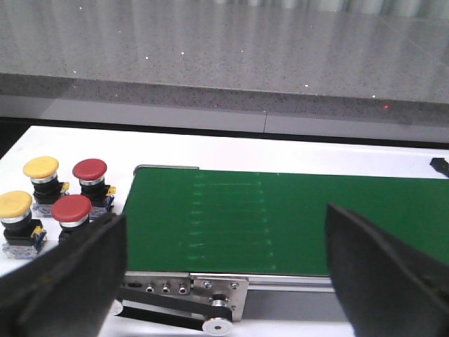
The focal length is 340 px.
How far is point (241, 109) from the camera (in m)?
0.595
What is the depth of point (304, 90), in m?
0.580
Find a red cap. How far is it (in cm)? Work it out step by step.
Position in the image: (89, 168)
Edge pixels: (73, 169), (106, 169)
Span in the image = 106 - 73 = 33 px
Real span ~ 3.8 cm
Depth = focal length * real span / span in the image = 340 * 3.8 / 33 = 39.2 cm
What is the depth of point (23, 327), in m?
0.061
